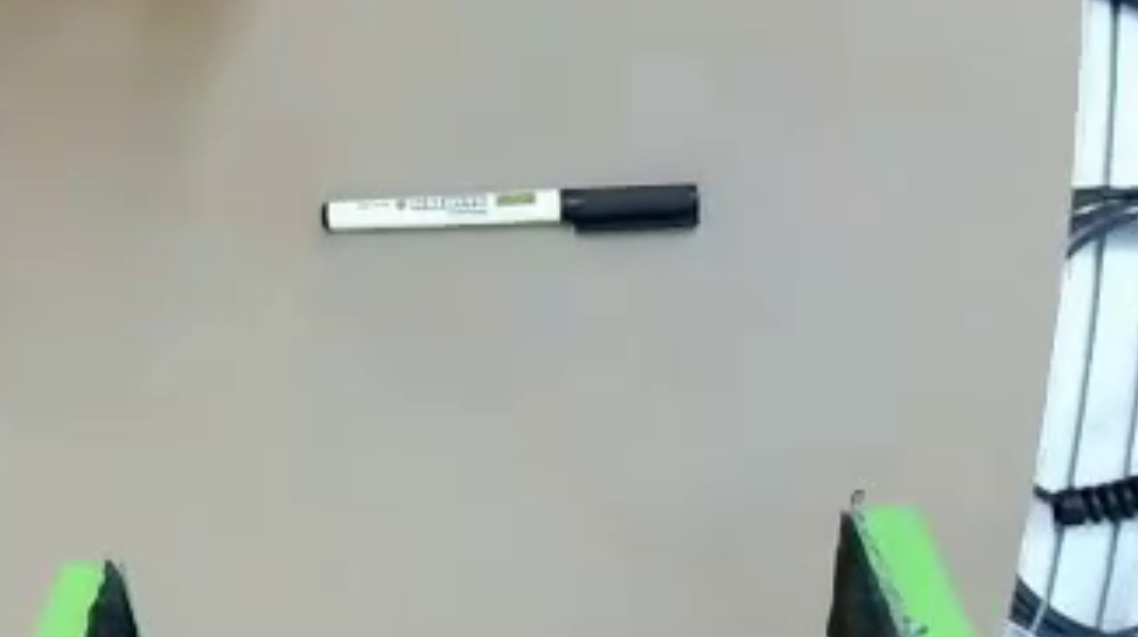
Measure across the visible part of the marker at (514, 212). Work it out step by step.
True size ~ 13.7 cm
Opposite edges: (323, 220), (698, 205)
Size in pixels = sqrt((698 - 323)**2 + (220 - 205)**2) = 375 px
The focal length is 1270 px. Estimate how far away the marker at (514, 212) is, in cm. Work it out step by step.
Depth = focal length * true size / size in pixels = 1270 * 13.7 / 375 = 46.4 cm
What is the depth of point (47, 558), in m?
0.45
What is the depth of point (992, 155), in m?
0.44
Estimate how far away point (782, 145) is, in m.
0.46
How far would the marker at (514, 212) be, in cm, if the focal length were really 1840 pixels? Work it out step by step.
Depth = focal length * true size / size in pixels = 1840 * 13.7 / 375 = 67.2 cm
